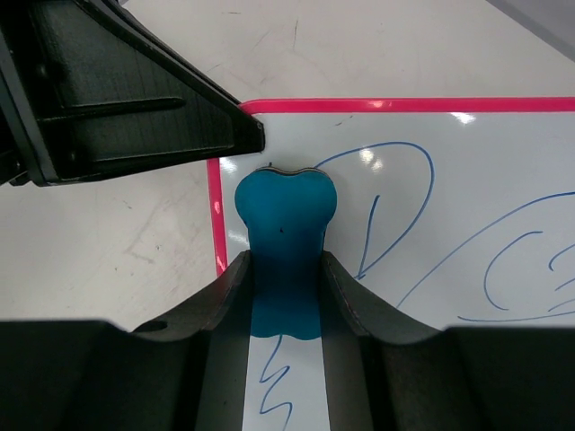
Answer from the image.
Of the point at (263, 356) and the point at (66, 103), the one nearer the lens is the point at (66, 103).
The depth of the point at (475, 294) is 18.1 centimeters.
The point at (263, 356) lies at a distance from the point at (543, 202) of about 16.3 centimeters.
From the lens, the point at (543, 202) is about 16.1 centimeters away.
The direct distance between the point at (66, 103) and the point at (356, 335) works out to 13.1 centimeters.
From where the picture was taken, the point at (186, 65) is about 14.4 centimeters away.
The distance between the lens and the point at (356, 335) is 6.7 centimeters.
